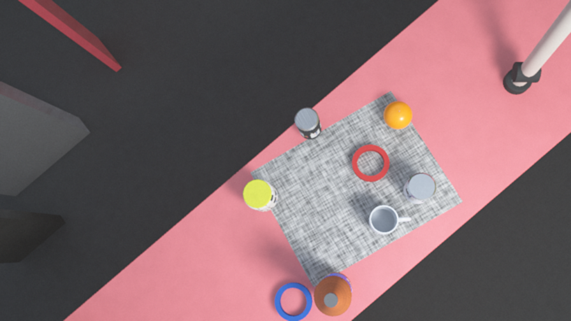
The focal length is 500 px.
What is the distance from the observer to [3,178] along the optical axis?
87.06 inches

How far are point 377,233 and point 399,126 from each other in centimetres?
30.5

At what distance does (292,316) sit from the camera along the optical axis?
53.70 inches

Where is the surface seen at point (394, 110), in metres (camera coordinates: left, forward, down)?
(-0.302, 1.372, -0.138)

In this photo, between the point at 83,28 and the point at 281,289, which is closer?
the point at 281,289

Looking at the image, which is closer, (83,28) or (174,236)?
(174,236)

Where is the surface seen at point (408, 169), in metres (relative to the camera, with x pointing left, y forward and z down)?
(-0.350, 1.411, 0.026)

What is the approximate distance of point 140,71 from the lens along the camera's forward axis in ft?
7.937

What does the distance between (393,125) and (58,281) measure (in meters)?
1.756

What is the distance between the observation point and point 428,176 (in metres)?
1.292

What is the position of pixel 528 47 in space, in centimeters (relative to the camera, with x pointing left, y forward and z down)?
(-69.7, 142.4, -32.4)

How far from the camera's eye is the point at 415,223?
4.539ft

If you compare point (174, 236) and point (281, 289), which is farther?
point (174, 236)

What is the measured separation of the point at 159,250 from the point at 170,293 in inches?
5.04

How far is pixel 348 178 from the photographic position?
1.430 meters

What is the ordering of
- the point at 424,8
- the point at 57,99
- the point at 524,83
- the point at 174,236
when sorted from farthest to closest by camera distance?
the point at 57,99, the point at 424,8, the point at 174,236, the point at 524,83

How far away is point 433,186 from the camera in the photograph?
128.7cm

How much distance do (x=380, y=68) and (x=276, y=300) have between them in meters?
0.735

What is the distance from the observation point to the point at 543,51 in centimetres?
117.3

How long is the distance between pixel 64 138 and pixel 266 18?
1094mm

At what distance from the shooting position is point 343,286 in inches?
44.97

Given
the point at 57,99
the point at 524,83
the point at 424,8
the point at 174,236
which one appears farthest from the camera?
the point at 57,99

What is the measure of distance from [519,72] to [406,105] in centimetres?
29.9
